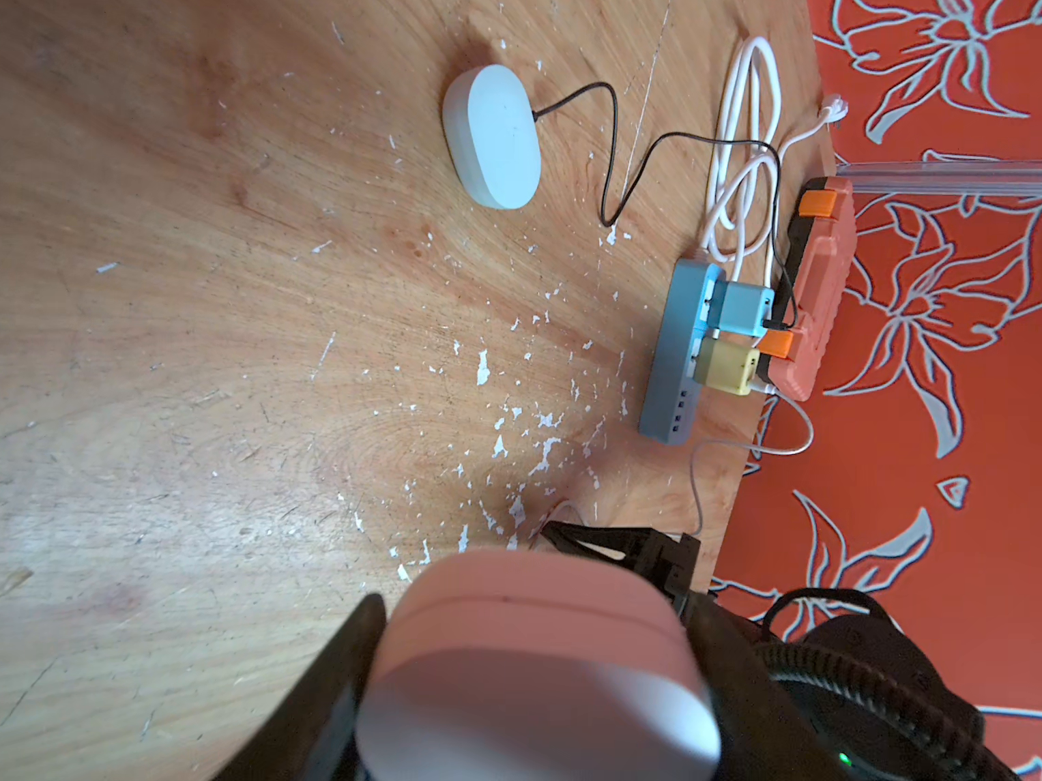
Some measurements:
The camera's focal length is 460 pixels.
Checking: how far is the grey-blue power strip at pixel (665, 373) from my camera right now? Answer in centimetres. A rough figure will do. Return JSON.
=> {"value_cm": 42}
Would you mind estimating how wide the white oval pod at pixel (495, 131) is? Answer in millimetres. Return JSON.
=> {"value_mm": 44}
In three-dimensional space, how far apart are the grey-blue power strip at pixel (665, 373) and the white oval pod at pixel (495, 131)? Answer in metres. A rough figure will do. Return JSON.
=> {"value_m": 0.27}
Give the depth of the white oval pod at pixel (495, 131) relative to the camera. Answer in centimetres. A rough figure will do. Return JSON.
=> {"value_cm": 21}
